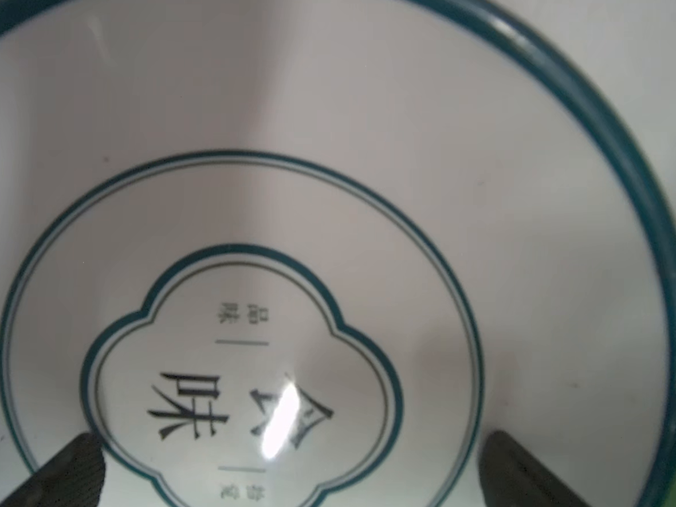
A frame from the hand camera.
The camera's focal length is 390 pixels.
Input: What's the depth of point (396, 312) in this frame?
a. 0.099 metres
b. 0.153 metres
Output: a
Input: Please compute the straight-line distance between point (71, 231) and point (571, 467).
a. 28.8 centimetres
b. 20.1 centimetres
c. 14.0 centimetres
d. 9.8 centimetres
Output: c
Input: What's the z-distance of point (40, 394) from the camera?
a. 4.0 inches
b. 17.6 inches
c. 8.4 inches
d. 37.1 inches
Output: a
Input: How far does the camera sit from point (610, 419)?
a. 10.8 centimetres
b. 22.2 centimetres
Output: a
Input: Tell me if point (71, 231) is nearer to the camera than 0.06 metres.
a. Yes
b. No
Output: b
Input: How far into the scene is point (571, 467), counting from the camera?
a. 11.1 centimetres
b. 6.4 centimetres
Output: a
